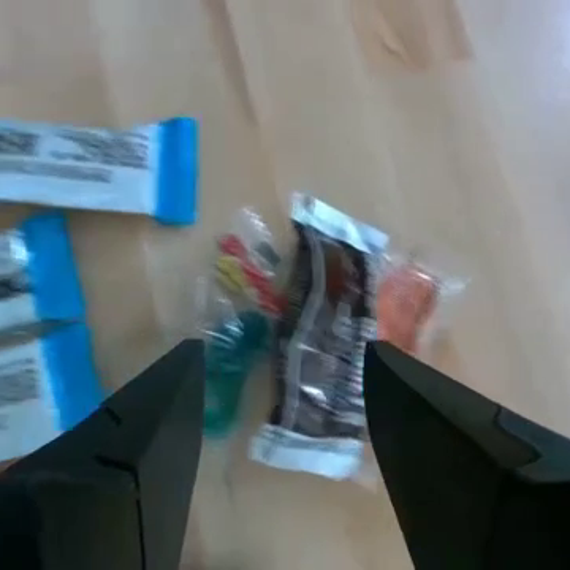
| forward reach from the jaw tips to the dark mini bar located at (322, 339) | 2.8 cm |
